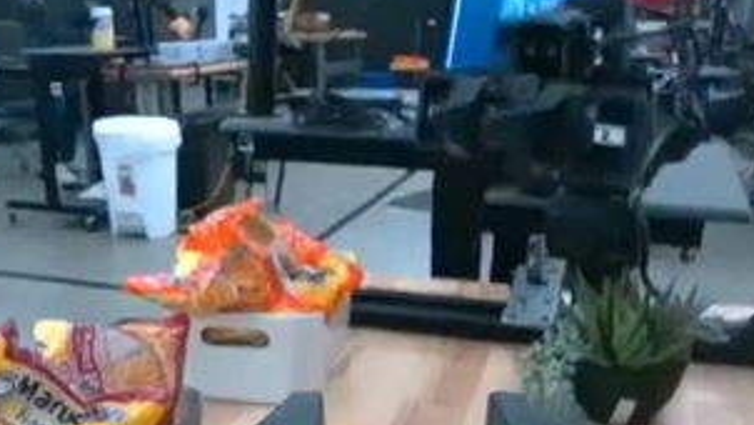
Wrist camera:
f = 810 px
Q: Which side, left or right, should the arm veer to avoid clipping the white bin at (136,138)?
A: right
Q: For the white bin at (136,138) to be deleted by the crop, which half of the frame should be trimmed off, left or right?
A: left
